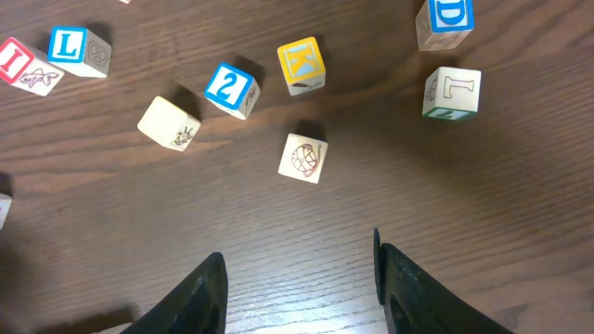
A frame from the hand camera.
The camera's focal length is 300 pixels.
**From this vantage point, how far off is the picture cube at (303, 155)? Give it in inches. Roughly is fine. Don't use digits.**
nine inches

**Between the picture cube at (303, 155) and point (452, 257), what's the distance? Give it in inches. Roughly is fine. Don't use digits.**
six inches

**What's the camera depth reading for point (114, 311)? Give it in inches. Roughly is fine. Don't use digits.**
ten inches

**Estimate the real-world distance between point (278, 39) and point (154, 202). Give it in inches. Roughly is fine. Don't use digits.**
seven inches

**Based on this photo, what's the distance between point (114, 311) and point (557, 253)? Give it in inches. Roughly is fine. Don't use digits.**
fourteen inches

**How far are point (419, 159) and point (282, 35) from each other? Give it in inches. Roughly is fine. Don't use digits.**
six inches

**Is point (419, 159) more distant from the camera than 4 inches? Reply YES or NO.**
YES

